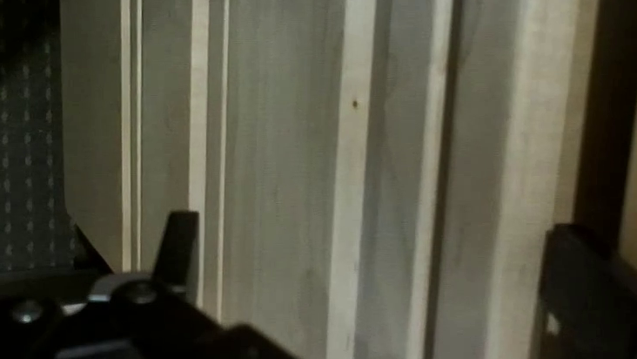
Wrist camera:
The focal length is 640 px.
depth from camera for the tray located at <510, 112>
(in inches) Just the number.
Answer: 6
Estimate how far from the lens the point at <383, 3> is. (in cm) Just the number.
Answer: 20
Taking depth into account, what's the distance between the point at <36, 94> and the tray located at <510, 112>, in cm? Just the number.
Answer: 71
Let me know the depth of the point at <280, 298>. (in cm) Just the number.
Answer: 27
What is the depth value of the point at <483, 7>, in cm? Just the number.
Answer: 17
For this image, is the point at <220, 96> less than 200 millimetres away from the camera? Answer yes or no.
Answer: no
